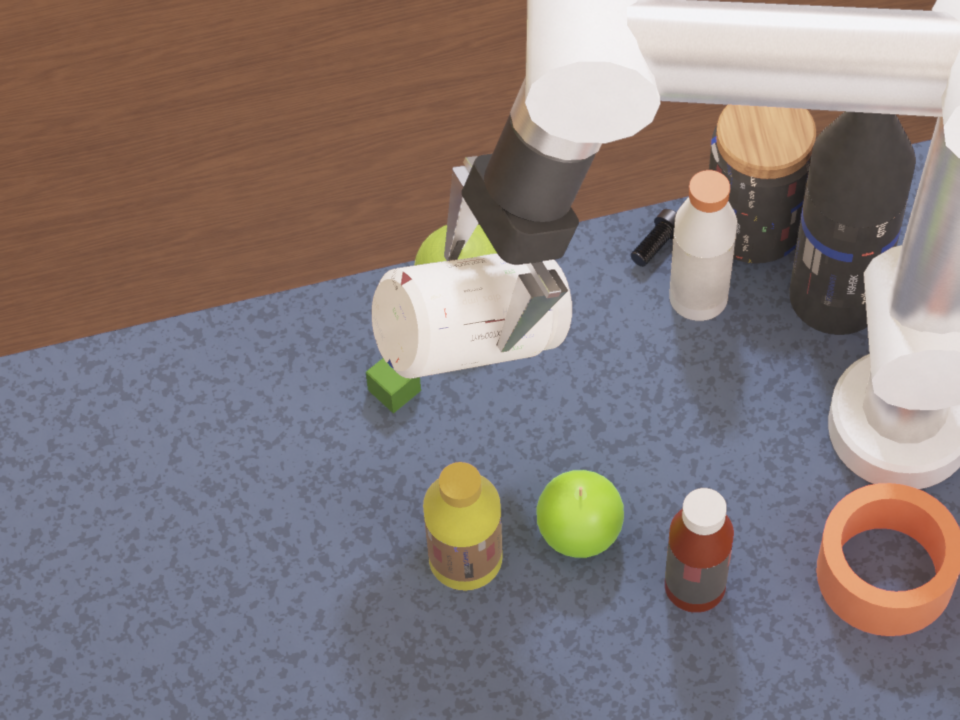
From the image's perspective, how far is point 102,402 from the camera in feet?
5.83

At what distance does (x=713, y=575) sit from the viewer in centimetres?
161.8

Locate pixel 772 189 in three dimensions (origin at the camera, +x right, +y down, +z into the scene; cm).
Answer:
(22.6, -13.2, 173.4)

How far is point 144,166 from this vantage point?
282.6 centimetres

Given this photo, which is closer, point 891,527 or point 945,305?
point 945,305

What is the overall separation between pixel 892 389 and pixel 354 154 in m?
1.33

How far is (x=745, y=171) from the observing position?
67.99 inches

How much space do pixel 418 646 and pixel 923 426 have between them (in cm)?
41.0

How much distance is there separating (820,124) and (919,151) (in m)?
0.96

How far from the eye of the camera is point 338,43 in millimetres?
2921

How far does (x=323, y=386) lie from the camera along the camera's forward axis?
1.78 m

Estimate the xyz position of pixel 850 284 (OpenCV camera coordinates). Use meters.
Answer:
(0.285, -0.058, 1.728)

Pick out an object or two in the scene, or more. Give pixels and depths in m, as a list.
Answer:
- bolt [655, 238]: 1.821 m

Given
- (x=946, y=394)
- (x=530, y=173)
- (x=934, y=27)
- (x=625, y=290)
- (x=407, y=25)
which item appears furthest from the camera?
(x=407, y=25)

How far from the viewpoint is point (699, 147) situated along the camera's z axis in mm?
2818

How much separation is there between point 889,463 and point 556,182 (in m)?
0.39

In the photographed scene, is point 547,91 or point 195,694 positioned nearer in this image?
point 547,91

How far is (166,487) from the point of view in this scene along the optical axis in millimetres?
1735
